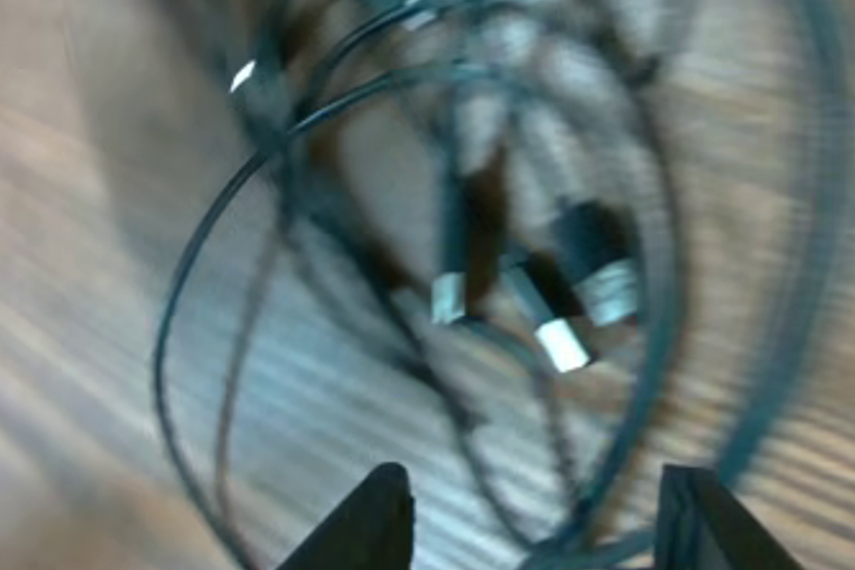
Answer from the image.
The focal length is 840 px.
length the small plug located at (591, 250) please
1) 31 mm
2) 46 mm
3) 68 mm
1)
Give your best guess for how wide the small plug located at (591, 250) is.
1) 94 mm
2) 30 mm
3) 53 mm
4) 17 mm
4)
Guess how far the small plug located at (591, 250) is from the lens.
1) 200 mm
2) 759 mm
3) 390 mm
1)
